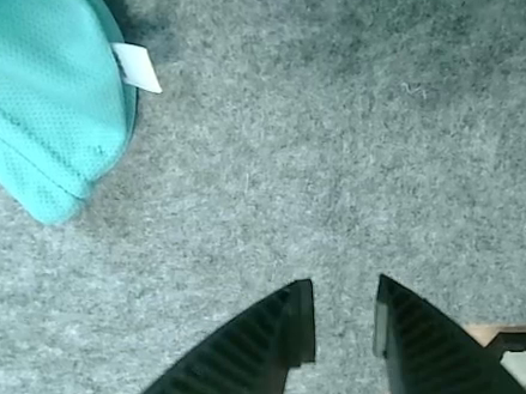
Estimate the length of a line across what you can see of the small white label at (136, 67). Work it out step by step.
Physical span ≈ 1.4 cm
Edge pixels: (127, 43), (145, 90)
Apparent span = √((145 - 127)² + (90 - 43)²) = 50 px
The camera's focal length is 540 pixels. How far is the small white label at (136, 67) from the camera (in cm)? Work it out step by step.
Distance = focal length × physical span / apparent span = 540 × 1.4 / 50 = 15.1 cm
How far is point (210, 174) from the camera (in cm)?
18.4
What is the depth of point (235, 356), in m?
0.104
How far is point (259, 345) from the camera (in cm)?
10.8
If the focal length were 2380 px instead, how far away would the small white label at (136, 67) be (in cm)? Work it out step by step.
Distance = focal length × physical span / apparent span = 2380 × 1.4 / 50 = 66.6 cm
